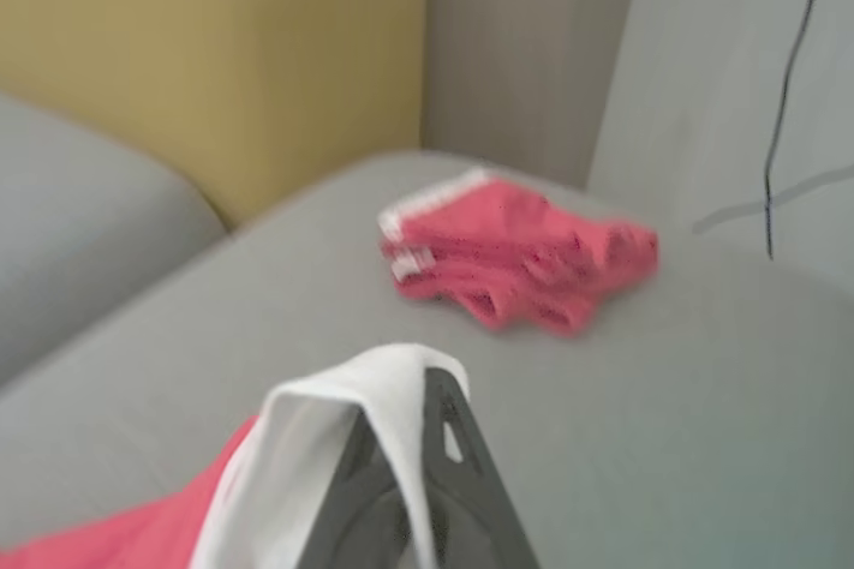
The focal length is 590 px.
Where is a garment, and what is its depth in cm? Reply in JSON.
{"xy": [485, 247], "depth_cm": 38.5}
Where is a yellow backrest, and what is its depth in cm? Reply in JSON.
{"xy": [186, 7], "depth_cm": 55.8}
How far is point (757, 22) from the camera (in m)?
0.797
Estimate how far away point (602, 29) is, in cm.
79.0
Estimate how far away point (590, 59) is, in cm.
79.6
